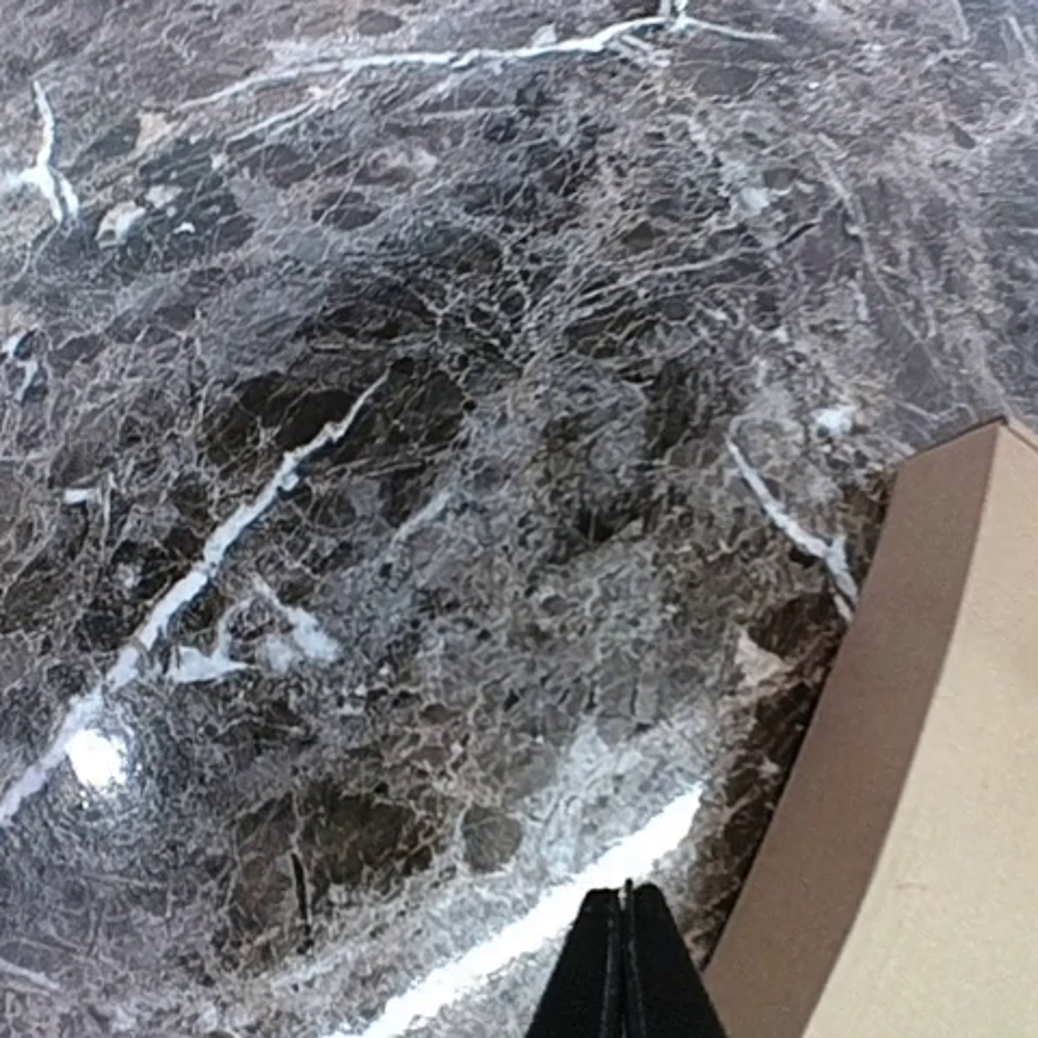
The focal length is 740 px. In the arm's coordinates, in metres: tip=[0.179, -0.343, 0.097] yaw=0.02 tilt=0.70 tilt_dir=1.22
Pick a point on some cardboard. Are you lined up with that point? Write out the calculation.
Cardboard: at (924, 892)
Where the gripper would land, going straight down: (519, 818)
Offset right in the picture ≈ 0.082 m
Offset up in the picture ≈ -0.018 m
Picture right, in the arm's axes = (cos(yaw), sin(yaw)) = (cos(0.02), sin(0.02)) = (1.000, 0.020)
Picture up, in the arm's axes = (-sin(yaw), cos(yaw)) = (-0.020, 1.000)
Move = offset right × picture right + offset up × picture up = 0.082 × (1.000, 0.020) + (-0.018) × (-0.020, 1.000) = (0.082, -0.016) m
New position = tip + move = (0.179, -0.343) + (0.082, -0.016) = (0.261, -0.359) m
Distance to move = √(0.082² + (-0.016)²) = 0.084 m
Lined up (within 0.02 m)? 0.084 ≥ 0.02, so no
